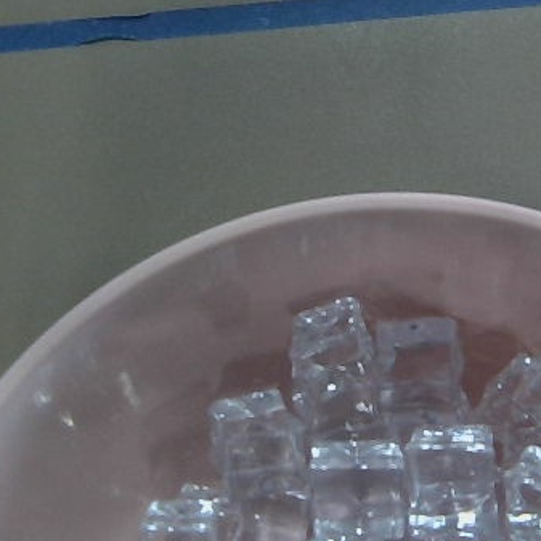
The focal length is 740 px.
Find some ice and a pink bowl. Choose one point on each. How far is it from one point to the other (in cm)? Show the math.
Ice: pixel (357, 477), depth: about 19.9 cm
Pink bowl: pixel (21, 533), depth: about 16.7 cm
Difference in the image plane: about 7.5 cm
Depth difference = 19.9 - 16.7 = 3.2 cm
Distance = sqrt(difference in the image plane^2 + depth difference^2) = sqrt(7.5^2 + 3.2^2) = 8.2 cm
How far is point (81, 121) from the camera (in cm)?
25.8
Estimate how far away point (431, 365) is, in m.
0.21
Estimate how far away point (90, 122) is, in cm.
25.8
